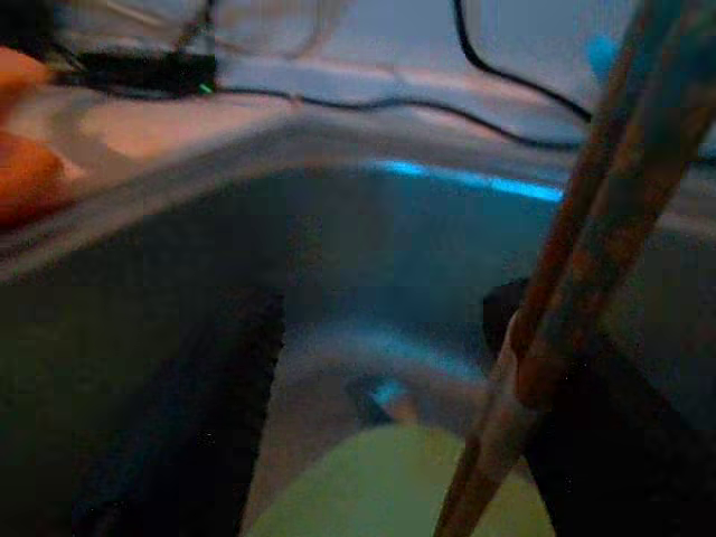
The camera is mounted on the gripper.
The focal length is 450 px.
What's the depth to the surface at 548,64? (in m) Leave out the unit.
0.318
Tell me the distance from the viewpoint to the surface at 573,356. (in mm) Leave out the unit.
67
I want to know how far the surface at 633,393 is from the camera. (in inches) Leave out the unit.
2.6
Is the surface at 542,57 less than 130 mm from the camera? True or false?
False.
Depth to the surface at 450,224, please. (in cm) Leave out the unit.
31.4
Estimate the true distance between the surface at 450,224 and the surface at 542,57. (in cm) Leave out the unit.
13.7
